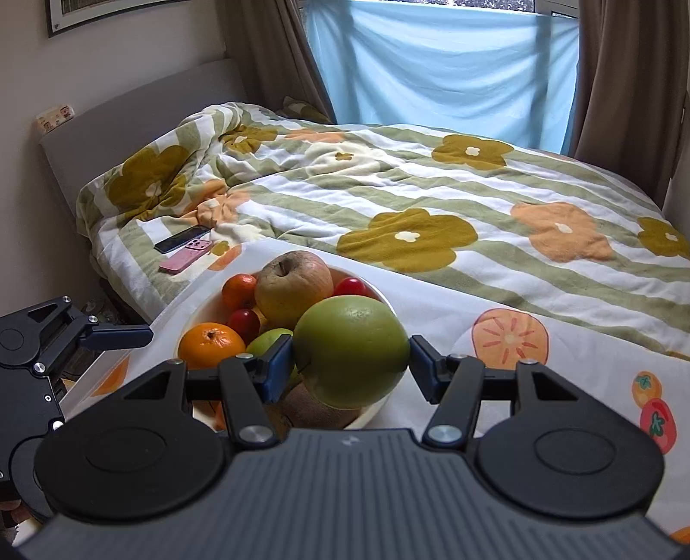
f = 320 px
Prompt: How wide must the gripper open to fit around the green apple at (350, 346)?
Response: Around 46 mm, I'd say.

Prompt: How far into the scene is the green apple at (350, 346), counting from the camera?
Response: Looks like 120 mm.

